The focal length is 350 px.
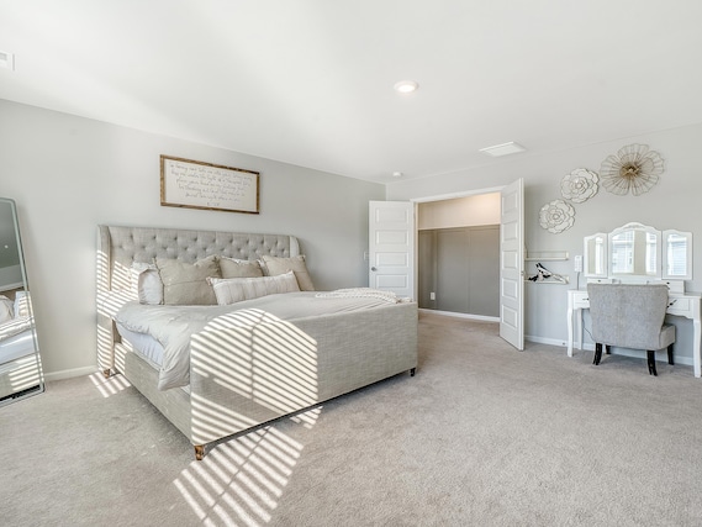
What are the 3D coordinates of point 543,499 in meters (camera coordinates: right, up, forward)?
(0.85, -1.04, 1.49)

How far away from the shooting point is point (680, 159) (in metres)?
3.29

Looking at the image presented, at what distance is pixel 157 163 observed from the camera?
356cm

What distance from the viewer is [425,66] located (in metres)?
2.26

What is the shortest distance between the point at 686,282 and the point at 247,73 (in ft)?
14.4

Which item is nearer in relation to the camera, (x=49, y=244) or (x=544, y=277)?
(x=49, y=244)

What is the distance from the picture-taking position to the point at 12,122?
9.51ft

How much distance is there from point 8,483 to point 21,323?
1.56 meters

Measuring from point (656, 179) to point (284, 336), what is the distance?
157 inches

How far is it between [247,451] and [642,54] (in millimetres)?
3344

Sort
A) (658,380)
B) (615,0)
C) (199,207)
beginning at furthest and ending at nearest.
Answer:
(199,207), (658,380), (615,0)

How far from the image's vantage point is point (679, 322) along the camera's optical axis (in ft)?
10.9

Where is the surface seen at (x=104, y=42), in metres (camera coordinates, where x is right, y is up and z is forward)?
(-1.43, 1.29, 2.09)

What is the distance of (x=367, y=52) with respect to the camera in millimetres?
2125

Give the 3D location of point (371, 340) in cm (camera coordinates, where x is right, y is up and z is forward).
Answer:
(17, -59, 269)

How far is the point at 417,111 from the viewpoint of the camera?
2.97 metres

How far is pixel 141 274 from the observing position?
10.1 ft

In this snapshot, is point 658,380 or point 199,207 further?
point 199,207

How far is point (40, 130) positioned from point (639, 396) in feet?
17.2

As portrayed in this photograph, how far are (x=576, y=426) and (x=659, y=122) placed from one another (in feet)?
9.79

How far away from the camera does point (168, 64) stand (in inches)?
91.5

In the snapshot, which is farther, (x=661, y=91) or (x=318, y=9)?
(x=661, y=91)

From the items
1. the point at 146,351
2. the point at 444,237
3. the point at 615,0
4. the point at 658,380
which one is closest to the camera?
the point at 615,0
